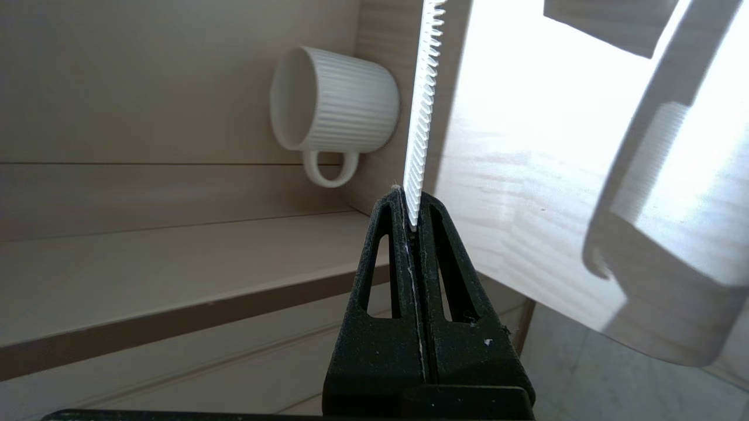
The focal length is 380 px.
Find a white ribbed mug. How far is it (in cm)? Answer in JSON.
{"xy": [333, 111], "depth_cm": 32.9}
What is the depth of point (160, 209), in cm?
35.6
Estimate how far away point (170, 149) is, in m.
0.348
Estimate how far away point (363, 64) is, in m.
0.360
